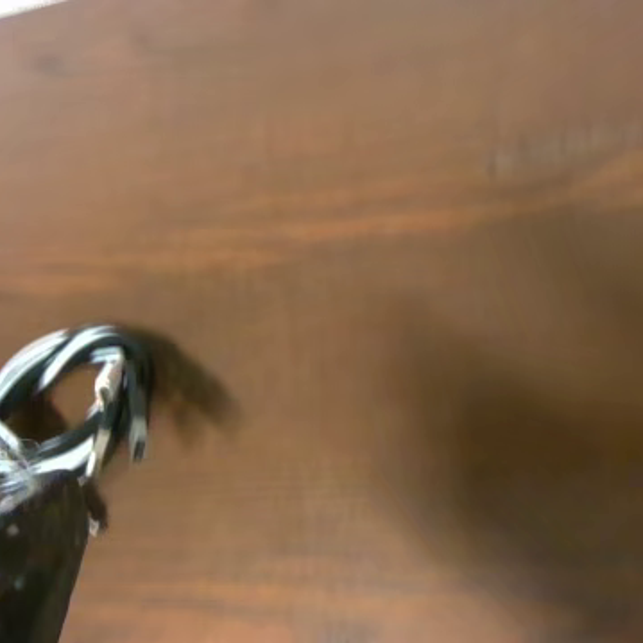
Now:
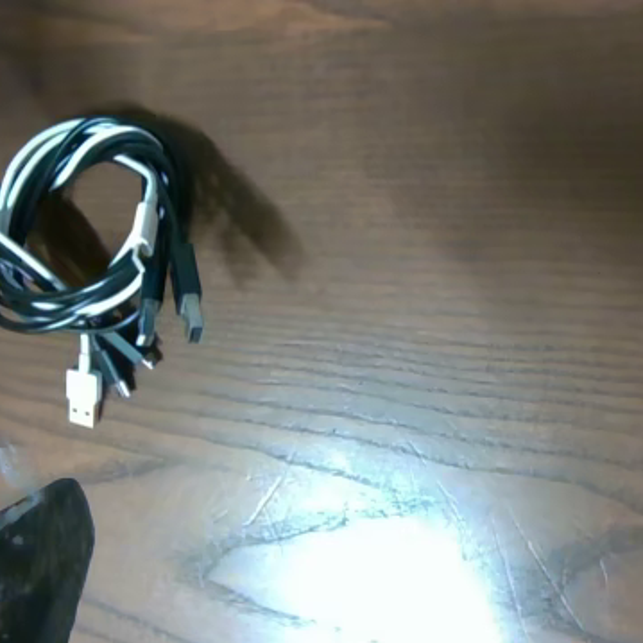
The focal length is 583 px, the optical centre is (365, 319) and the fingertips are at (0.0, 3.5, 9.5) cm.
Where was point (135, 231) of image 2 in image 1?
[100, 380]
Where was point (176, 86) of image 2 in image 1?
[152, 310]
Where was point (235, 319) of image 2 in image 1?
[184, 480]
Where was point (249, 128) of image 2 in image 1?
[208, 333]
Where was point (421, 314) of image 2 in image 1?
[346, 453]
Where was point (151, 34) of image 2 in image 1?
[136, 278]
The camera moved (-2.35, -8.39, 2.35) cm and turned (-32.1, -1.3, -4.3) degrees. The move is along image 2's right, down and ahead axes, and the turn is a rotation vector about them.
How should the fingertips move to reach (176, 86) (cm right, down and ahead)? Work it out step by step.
In image 1: (152, 310)
Lens distortion: small
Corrected for the turn = (152, 310) rotated by (32.1, 1.3, 4.3) degrees = (142, -78)
Parallax in y = -78 - 86 = -164 px
Pixels from centre = -78 - 319 = -397 px
Depth = (focal length * move down - pixels from centre * move ahead) / parallax = (583 * (-8.39) - (-397) * 2.35) / (-164) = (-4891.37 - (-932.95)) / (-164) = -3958.42 / (-164) = 24.1 cm
Right of the camera = (x - centre x) * depth / focal length = (176 - 365) * 24.1 / 583 = -7.8 cm
Down from the camera = (y - centre y) * depth / focal length = (86 - 319) * 24.1 / 583 = -9.6 cm
Offset = (right, down, depth) - fingertips = (-7.8, -9.6, 24.1) - (0.0, 3.5, 9.5) = (-7.8, -13.1, 14.6) cm
Would closing now pinch that exact spot? no
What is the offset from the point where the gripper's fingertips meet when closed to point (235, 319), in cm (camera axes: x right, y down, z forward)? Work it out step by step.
In image 1: (184, 480)
Lens distortion: small
Corrected for the turn = (184, 480) rotated by (32.1, 1.3, 4.3) degrees = (198, 131)
Parallax in y = 131 - 319 = -188 px
Pixels from centre = 131 - 319 = -188 px
Depth = (focal length * move down - pixels from centre * move ahead) / parallax = (583 * (-8.39) - (-188) * 2.35) / (-188) = (-4891.37 - (-441.8)) / (-188) = -4449.57 / (-188) = 23.7 cm
Right of the camera = (x - centre x) * depth / focal length = (235 - 365) * 23.7 / 583 = -5.3 cm
Down from the camera = (y - centre y) * depth / focal length = (319 - 319) * 23.7 / 583 = 0.0 cm
Offset = (right, down, depth) - fingertips = (-5.3, 0.0, 23.7) - (0.0, 3.5, 9.5) = (-5.3, -3.5, 14.2) cm
Would closing now pinch that exact spot? no
